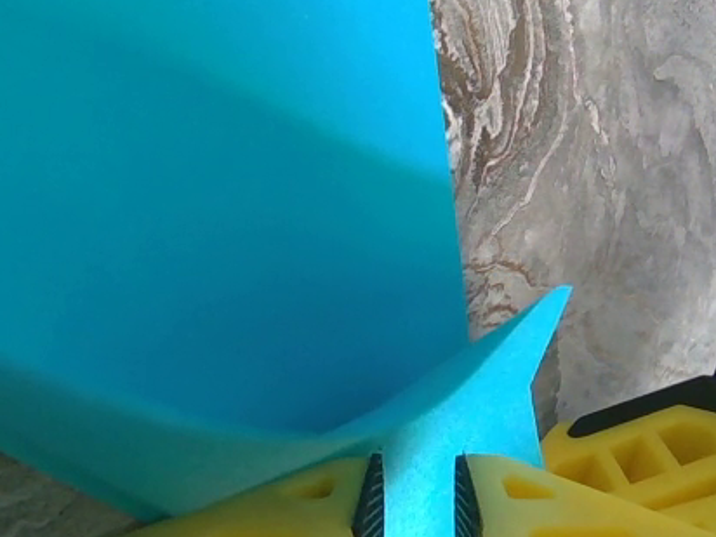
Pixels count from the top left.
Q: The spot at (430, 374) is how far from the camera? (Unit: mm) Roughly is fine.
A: Somewhere near 105 mm.
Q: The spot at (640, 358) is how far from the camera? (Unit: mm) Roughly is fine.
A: Somewhere near 204 mm.
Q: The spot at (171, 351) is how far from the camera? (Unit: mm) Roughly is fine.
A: Somewhere near 70 mm.
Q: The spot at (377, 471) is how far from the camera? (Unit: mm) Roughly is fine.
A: Somewhere near 87 mm.
